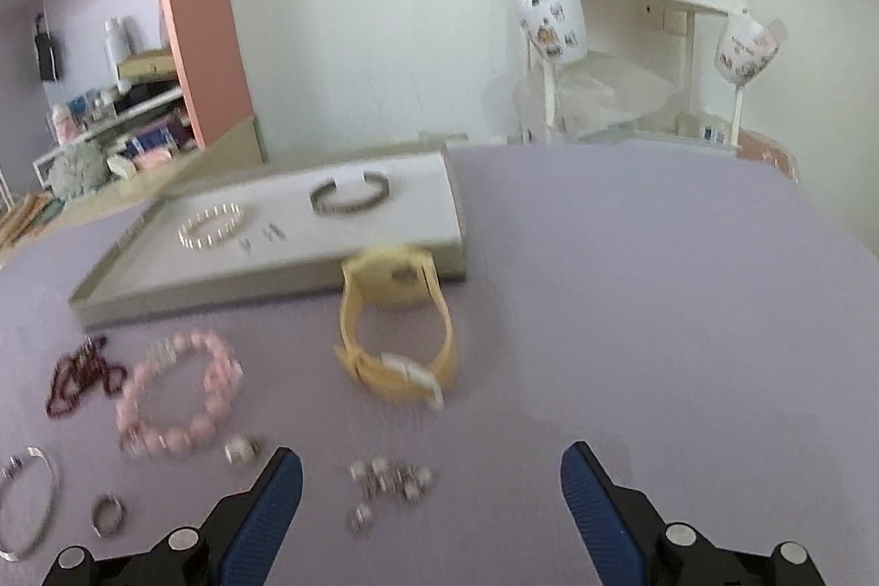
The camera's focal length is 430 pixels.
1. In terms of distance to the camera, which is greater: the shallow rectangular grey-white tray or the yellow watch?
From the camera's viewpoint, the farther of the shallow rectangular grey-white tray and the yellow watch is the shallow rectangular grey-white tray.
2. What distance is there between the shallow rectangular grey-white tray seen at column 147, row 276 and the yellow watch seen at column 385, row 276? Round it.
The segment joining the shallow rectangular grey-white tray seen at column 147, row 276 and the yellow watch seen at column 385, row 276 has a length of 9 inches.
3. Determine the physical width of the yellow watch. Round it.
The physical width of the yellow watch comes out to 2 inches.
